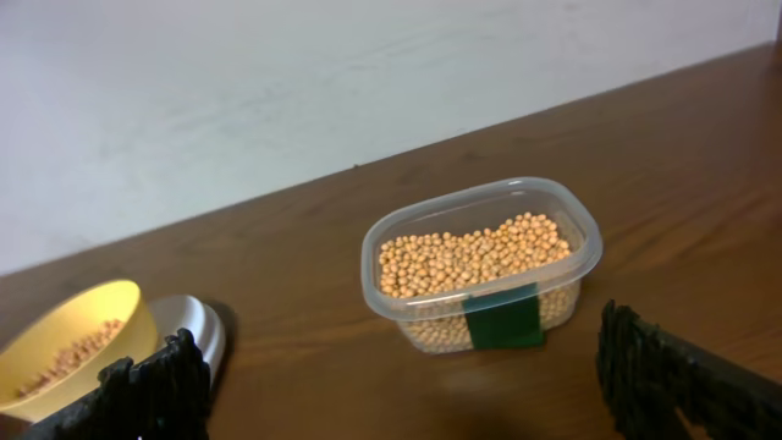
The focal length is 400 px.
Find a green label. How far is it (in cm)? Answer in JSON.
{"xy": [504, 325], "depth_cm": 25.6}
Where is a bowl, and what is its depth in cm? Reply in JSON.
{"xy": [110, 301], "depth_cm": 36.1}
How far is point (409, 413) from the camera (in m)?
0.262
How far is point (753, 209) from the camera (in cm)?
31.9
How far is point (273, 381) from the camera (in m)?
0.318
